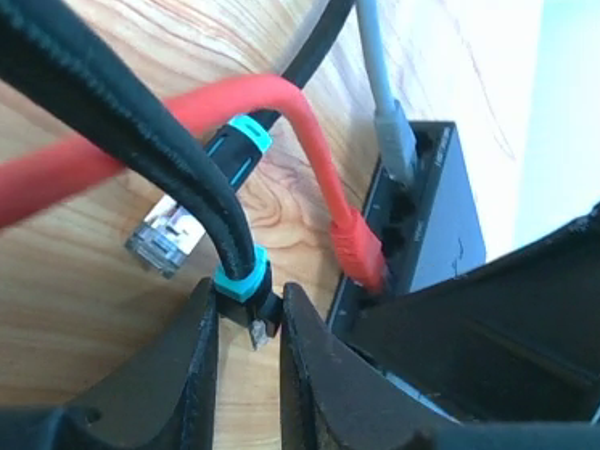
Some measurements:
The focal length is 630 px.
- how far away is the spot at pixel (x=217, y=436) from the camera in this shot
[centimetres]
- 16.1 cm
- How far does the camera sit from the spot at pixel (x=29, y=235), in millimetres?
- 104 mm
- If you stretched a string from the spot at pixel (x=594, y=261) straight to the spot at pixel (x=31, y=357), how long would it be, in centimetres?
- 13.1 cm
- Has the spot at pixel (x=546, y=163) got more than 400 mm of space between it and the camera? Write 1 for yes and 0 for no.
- 1
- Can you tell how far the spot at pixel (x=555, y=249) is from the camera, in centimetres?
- 16.6 cm
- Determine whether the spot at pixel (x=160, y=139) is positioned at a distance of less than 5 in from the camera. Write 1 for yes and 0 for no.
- 1
